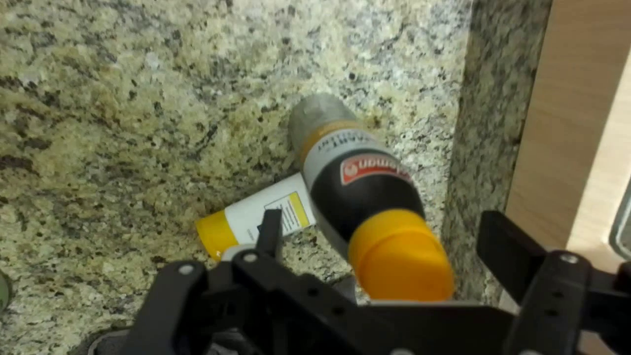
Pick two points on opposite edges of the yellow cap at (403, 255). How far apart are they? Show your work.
Physical size ≈ 3.4 cm
Endpoints: (348, 255), (446, 255)
Size in pixels = 446 - 348 = 98 px
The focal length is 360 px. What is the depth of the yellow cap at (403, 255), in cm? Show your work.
Depth = focal length × physical size / size in pixels = 360 × 3.4 / 98 = 12.5 cm
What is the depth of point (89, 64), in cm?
25.3
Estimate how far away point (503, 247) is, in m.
0.139
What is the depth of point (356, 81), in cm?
28.4
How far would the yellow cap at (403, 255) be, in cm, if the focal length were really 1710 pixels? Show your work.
Depth = focal length × physical size / size in pixels = 1710 × 3.4 / 98 = 59.3 cm
